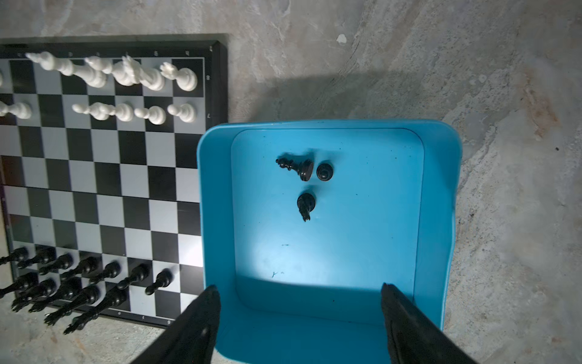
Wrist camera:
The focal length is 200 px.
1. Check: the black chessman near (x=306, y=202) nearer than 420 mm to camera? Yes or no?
yes
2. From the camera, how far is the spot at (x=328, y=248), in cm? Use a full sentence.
The distance between the lens and the spot at (x=328, y=248) is 20.5 cm.
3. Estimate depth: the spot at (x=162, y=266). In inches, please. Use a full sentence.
The distance between the lens and the spot at (x=162, y=266) is 8.6 in.
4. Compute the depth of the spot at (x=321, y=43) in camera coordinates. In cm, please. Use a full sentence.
Seen from the camera, the spot at (x=321, y=43) lies at a depth of 18.5 cm.
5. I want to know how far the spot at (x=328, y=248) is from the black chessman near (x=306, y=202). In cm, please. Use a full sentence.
The straight-line distance between the spot at (x=328, y=248) and the black chessman near (x=306, y=202) is 5.6 cm.
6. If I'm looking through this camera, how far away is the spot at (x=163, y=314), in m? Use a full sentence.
From the viewpoint of this photo, the spot at (x=163, y=314) is 0.227 m away.
